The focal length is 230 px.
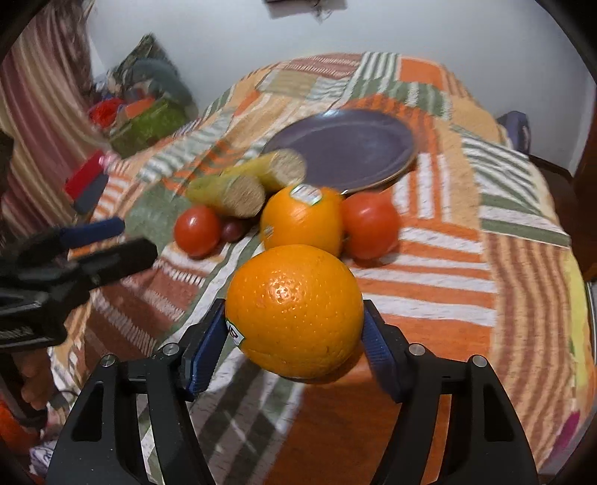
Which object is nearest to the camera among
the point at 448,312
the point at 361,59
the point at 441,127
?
the point at 448,312

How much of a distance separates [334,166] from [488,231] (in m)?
0.175

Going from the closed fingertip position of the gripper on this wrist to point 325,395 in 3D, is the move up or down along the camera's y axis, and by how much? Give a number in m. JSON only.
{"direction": "down", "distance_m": 0.046}

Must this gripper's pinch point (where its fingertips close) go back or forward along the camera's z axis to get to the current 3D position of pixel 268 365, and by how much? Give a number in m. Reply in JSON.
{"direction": "back", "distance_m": 0.039}

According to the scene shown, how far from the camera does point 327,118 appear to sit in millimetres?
286

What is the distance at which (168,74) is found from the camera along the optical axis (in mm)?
1023

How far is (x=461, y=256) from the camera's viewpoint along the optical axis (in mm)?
144

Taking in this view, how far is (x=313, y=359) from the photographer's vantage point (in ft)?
0.272

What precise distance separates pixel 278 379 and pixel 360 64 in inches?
24.64

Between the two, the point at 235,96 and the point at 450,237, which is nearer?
the point at 450,237

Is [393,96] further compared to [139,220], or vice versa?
[393,96]

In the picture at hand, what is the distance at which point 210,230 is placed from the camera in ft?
0.634

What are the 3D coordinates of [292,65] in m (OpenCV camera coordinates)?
(0.003, -0.446, 0.437)

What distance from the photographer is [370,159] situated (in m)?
0.233

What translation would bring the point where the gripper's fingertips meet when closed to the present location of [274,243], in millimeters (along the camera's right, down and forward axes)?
(-12, -39, 12)

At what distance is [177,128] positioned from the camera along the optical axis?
1.330 m

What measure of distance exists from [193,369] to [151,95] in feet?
5.588

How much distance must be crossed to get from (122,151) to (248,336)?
1.753m

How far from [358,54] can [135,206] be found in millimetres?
635

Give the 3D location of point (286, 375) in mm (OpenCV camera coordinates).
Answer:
(-2, 57, 92)

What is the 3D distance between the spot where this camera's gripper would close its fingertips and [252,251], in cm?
8.0

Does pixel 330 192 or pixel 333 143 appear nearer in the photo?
pixel 330 192

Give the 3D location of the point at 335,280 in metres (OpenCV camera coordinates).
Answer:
(0.017, 0.013, 0.090)

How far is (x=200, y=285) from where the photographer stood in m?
0.180

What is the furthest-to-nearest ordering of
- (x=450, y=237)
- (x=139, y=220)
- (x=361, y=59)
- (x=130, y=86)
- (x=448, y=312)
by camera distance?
(x=130, y=86)
(x=361, y=59)
(x=139, y=220)
(x=450, y=237)
(x=448, y=312)

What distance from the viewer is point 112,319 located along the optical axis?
172 millimetres

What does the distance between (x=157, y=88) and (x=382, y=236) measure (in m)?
1.695
